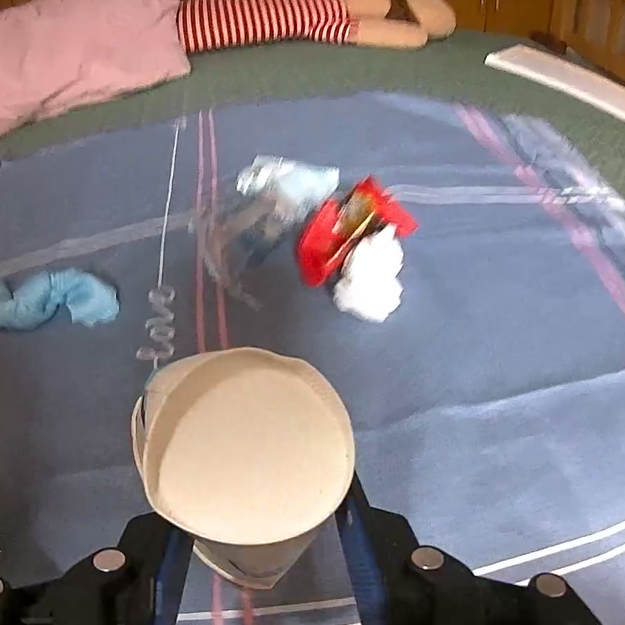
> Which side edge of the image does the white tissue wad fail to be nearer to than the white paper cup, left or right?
left
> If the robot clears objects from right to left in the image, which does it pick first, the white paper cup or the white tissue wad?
the white tissue wad
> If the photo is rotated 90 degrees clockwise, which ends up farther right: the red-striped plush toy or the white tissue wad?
the red-striped plush toy
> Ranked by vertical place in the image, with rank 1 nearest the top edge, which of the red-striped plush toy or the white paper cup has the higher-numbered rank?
the white paper cup
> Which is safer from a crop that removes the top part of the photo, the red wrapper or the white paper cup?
the white paper cup
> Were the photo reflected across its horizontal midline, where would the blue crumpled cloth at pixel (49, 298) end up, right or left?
left
